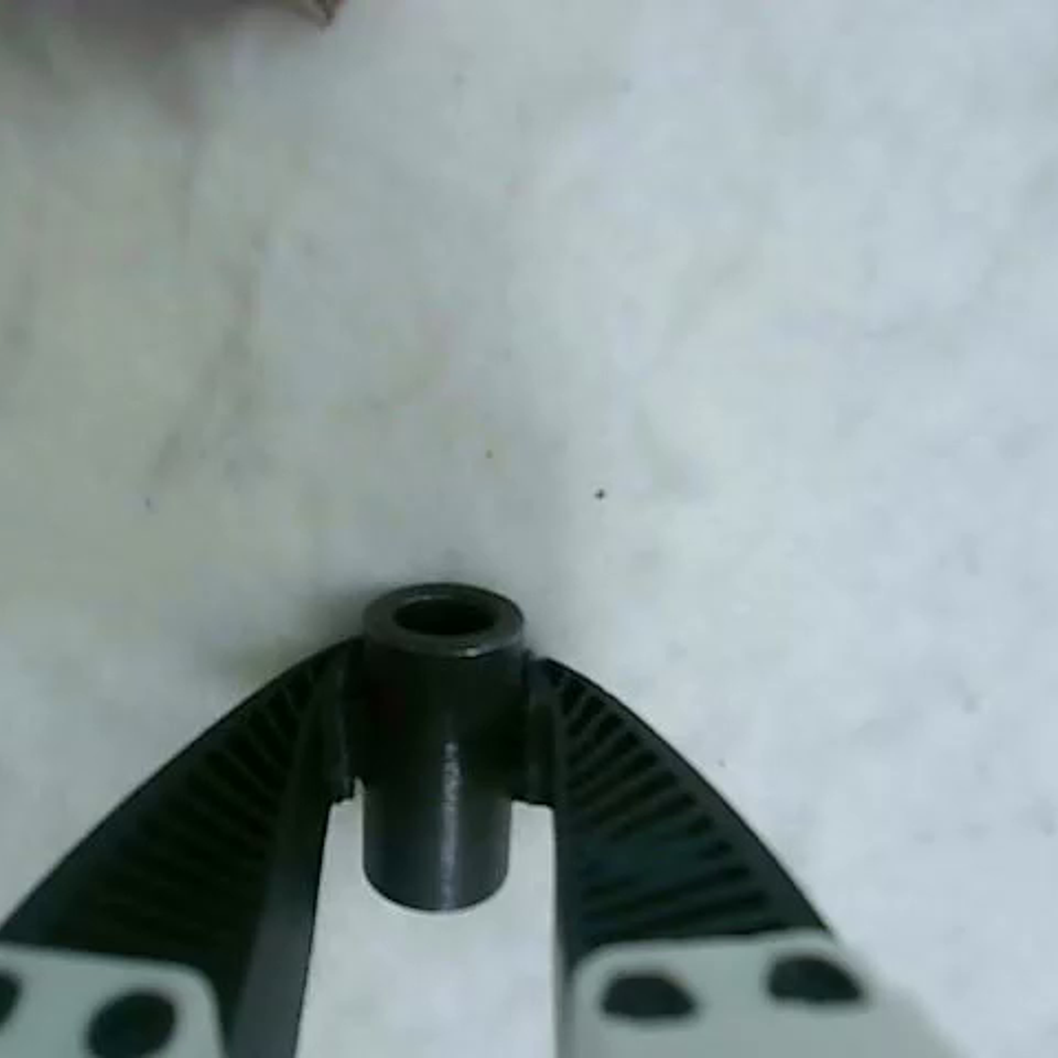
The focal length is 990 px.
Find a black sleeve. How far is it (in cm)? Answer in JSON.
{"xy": [441, 774], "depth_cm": 11.0}
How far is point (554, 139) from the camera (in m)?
0.102
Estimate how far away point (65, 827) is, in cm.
12.8
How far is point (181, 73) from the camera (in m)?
0.100
